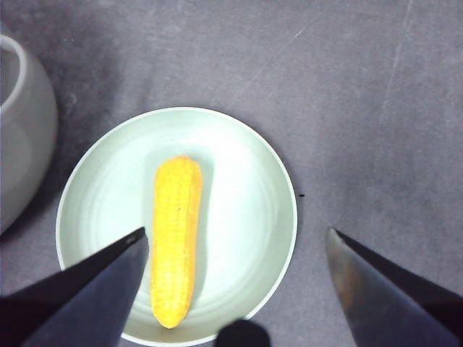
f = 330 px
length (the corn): 137 mm.
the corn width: 36 mm.
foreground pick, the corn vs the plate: The corn.
